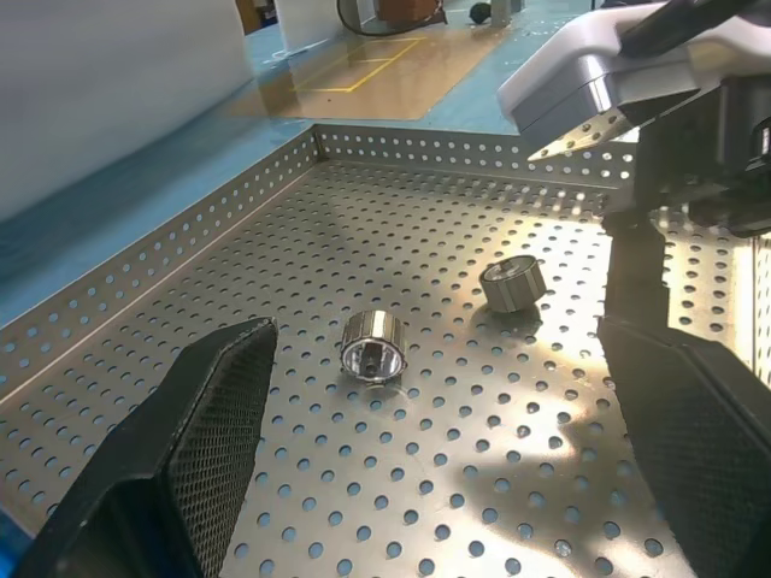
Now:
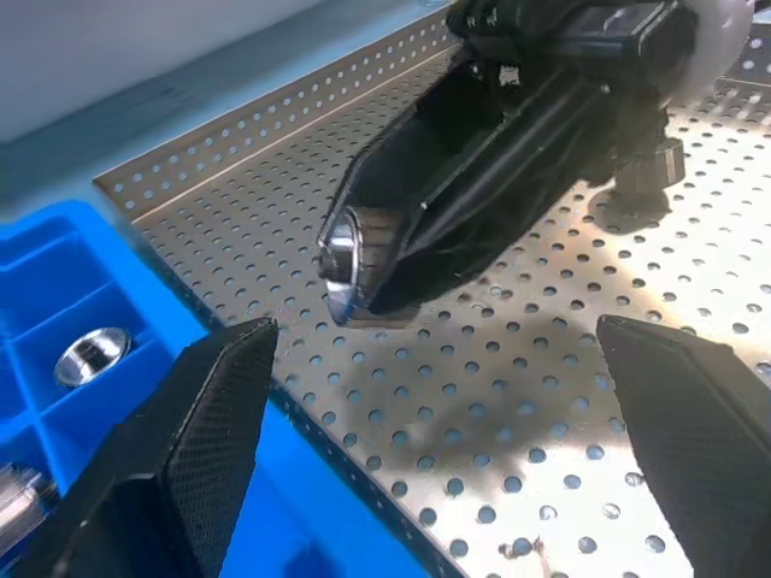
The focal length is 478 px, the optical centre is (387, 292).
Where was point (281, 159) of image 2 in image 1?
[144, 319]
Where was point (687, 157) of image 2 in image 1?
[543, 260]
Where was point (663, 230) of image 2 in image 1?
[543, 342]
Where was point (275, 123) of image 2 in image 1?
[132, 280]
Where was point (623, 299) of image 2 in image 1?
[526, 425]
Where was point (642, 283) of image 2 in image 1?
[539, 403]
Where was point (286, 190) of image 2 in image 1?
[154, 358]
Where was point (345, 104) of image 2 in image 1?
[208, 244]
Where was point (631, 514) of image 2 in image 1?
out of view
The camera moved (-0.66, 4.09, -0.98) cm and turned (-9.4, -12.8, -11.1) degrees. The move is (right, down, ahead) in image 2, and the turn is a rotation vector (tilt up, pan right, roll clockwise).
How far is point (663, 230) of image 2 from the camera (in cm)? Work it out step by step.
In image 1: (543, 342)
Lens distortion: small
Without the rotation = (543, 342) rotated by (9.4, 12.8, 11.1) degrees = (664, 308)
Disparity in y = 308 − 230 = 78 px
Pixels from centre = 308 − 292 = 16 px
Depth = (focal length × move down − pixels from centre × move ahead) ÷ disparity = (478 × 4.09 − 16 × (-0.98)) ÷ 78 = (1955.02 − (-15.68)) ÷ 78 = 1970.7 ÷ 78 = 25.3 cm
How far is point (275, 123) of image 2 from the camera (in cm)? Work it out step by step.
In image 1: (132, 280)
Lens distortion: small
Without the rotation = (132, 280) rotated by (9.4, 12.8, 11.1) degrees = (265, 169)
Disparity in y = 169 − 123 = 46 px
Pixels from centre = 169 − 292 = -123 px
Depth = (focal length × move down − pixels from centre × move ahead) ÷ disparity = (478 × 4.09 − (-123) × (-0.98)) ÷ 46 = (1955.02 − 120.54) ÷ 46 = 1834.48 ÷ 46 = 39.9 cm
